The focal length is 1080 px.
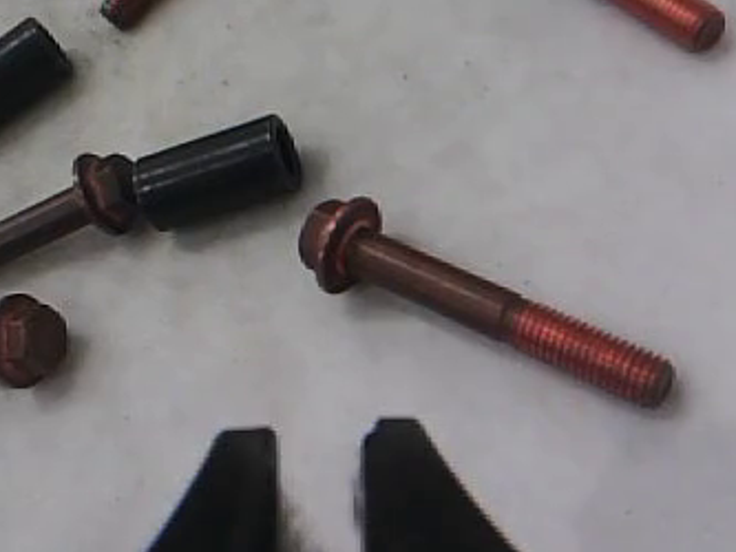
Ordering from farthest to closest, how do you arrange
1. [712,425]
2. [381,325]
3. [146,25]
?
[146,25] > [381,325] > [712,425]

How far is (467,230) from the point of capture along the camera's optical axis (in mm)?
215

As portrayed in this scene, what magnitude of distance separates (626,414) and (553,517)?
0.070ft

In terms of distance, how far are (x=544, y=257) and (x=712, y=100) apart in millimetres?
44

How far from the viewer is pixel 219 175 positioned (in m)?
0.224

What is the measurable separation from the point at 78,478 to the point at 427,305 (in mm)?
79

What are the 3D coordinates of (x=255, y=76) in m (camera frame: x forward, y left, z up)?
(0.254, 0.027, 0.047)

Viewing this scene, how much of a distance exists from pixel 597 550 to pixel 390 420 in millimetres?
42

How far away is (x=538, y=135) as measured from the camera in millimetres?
220

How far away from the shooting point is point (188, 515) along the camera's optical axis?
10.4cm

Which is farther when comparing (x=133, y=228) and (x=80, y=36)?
(x=80, y=36)

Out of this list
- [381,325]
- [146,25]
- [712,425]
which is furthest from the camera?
[146,25]

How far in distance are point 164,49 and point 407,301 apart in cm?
10.4

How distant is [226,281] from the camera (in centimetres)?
22.9

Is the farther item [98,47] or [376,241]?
[98,47]

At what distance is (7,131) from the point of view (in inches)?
10.79

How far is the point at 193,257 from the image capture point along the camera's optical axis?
23.4 centimetres

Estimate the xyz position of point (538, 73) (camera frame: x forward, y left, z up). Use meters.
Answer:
(0.227, -0.035, 0.042)

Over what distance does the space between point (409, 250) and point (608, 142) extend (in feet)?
0.147

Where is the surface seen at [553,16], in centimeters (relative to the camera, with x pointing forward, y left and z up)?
(23.2, -4.0, 5.5)

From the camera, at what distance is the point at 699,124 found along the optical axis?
8.23 inches

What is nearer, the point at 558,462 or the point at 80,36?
the point at 558,462

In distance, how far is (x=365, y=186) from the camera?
0.228 m
